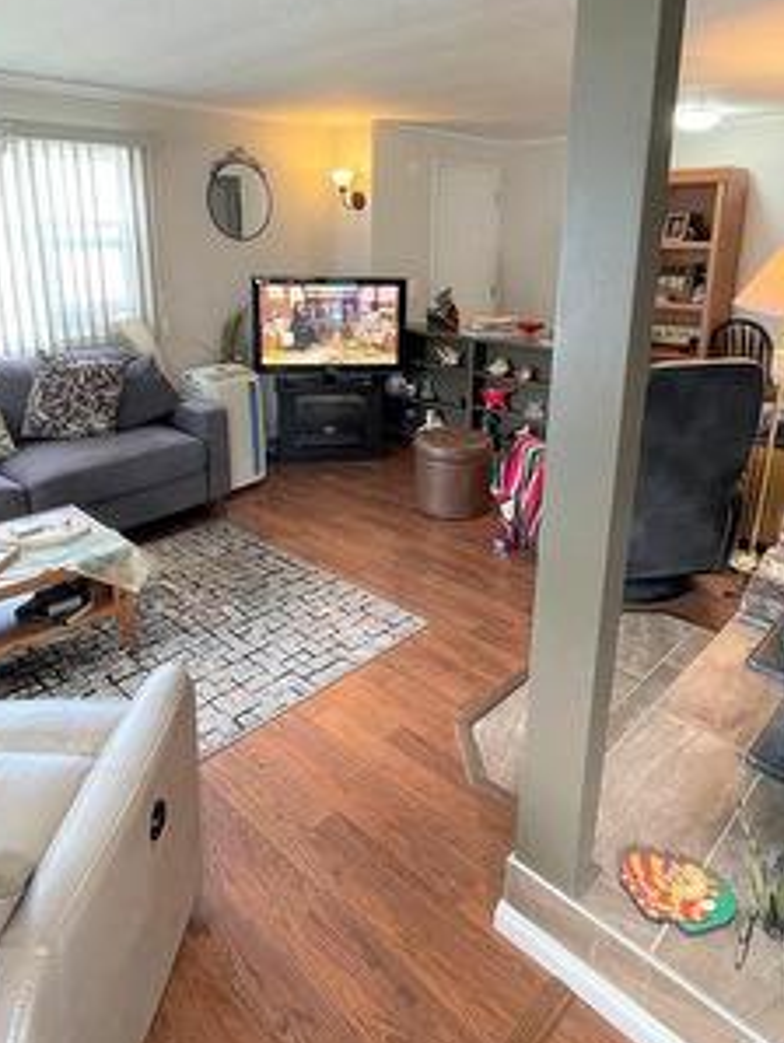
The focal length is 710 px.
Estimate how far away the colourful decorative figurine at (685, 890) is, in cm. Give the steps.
Edge pixels: (618, 873), (738, 911)
Real size ≈ 25.4 cm
Apparent size = sqrt((738 - 618)^2 + (911 - 873)^2) = 126 px
Depth = focal length * real size / apparent size = 710 * 25.4 / 126 = 143.1 cm
